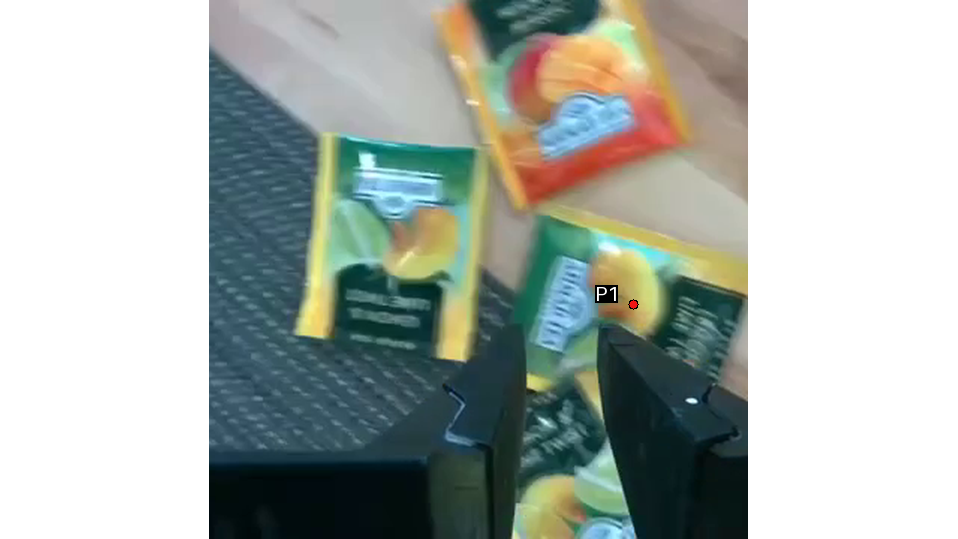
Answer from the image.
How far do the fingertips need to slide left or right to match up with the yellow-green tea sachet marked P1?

Right by 2.7 centimetres.

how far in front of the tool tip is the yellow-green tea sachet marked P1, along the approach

5.5 centimetres.

